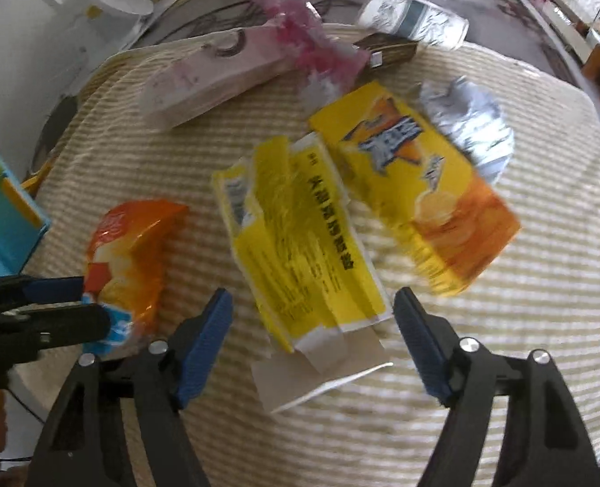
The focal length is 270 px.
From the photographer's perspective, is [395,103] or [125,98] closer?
[395,103]

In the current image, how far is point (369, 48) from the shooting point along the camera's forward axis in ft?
0.54

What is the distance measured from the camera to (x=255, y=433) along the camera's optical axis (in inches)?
5.54

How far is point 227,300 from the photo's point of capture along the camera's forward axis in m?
0.11

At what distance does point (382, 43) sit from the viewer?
0.17 metres

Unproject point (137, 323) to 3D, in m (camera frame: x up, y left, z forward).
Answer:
(-0.047, 0.092, 0.129)

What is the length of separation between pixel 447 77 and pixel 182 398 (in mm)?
277

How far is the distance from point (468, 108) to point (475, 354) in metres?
0.13

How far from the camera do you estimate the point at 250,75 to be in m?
0.19

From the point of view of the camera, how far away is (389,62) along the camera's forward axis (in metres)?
0.18

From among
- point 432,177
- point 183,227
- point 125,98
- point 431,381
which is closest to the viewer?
point 431,381

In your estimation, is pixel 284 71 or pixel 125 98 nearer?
pixel 284 71

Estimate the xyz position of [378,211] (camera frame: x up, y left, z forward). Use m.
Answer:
(0.017, -0.042, 0.143)

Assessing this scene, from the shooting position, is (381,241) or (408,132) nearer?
(408,132)

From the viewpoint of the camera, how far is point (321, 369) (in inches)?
5.16

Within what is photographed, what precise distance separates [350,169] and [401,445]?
169mm

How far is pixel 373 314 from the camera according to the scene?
13.1 centimetres

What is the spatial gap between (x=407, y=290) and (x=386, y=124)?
0.09 meters

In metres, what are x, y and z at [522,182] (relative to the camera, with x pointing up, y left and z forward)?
(0.041, -0.165, 0.148)

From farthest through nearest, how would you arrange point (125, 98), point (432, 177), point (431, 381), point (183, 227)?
1. point (125, 98)
2. point (183, 227)
3. point (432, 177)
4. point (431, 381)

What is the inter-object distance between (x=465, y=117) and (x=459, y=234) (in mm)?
67

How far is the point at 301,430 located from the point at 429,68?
299 mm

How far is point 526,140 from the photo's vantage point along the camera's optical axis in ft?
0.51
